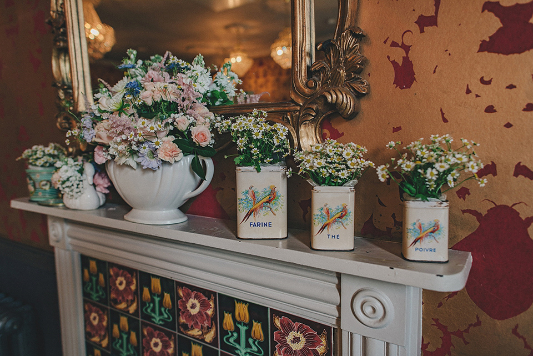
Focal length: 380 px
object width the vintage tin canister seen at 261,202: 0.103 m.
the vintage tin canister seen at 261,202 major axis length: 0.150 m.
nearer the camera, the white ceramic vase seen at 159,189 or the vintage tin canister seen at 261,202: The vintage tin canister.
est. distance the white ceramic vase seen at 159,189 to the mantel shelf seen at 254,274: 0.305 m.
